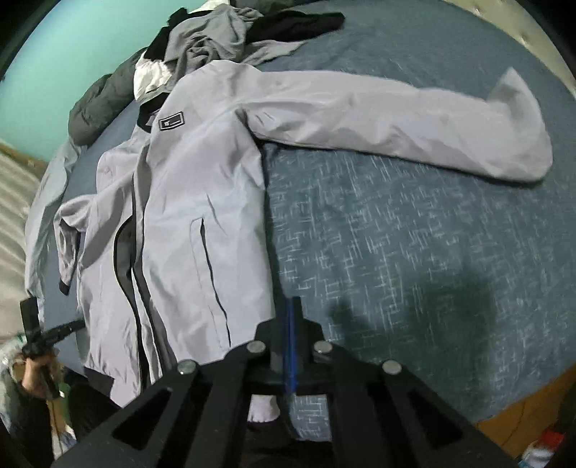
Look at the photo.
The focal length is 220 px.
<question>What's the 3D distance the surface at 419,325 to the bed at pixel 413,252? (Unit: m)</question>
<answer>around 0.059 metres</answer>
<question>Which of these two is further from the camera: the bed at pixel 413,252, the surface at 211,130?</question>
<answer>the surface at 211,130</answer>
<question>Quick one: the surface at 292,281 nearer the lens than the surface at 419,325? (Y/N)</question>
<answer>N</answer>
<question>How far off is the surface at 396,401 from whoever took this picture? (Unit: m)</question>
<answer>around 0.049 metres</answer>
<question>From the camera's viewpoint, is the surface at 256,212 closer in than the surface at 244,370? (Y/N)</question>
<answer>N</answer>
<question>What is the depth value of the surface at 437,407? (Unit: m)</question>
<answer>around 0.042 metres</answer>
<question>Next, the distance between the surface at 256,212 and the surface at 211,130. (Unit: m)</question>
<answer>around 0.137 metres</answer>
